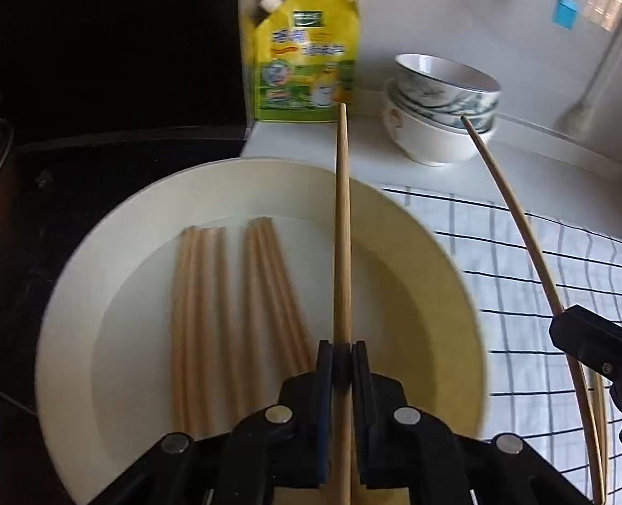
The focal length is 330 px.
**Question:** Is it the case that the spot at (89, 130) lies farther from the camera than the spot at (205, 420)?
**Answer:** Yes.

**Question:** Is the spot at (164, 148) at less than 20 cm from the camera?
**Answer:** No.

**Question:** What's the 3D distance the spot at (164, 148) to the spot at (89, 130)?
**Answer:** Around 15.6 cm.

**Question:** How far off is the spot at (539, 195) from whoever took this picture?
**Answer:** Around 37.0 cm.

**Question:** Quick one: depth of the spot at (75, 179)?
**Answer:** Around 36.6 cm.

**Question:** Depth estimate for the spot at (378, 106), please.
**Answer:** Around 41.7 cm.

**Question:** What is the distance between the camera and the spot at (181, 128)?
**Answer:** Around 39.9 cm.

